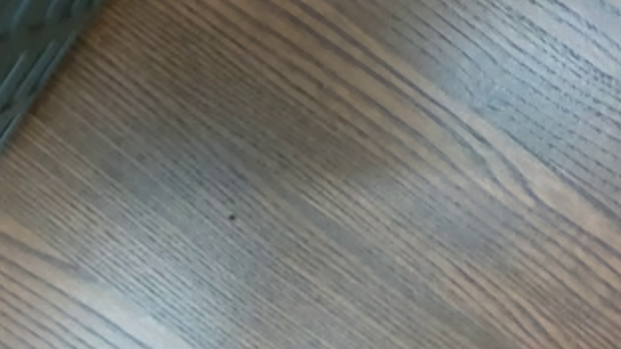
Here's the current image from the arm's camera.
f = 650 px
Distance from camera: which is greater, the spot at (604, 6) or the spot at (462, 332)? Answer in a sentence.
Comparing how far the spot at (604, 6) and the spot at (462, 332) are from the camera, the farther is the spot at (462, 332).
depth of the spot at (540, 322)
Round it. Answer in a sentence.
From the viewpoint of this photo, the spot at (540, 322) is 29 cm away.
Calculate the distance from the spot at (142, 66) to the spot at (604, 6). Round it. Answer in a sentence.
The Euclidean distance from the spot at (142, 66) to the spot at (604, 6) measures 18 cm.
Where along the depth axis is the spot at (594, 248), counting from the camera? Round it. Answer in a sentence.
From the viewpoint of this photo, the spot at (594, 248) is 28 cm away.
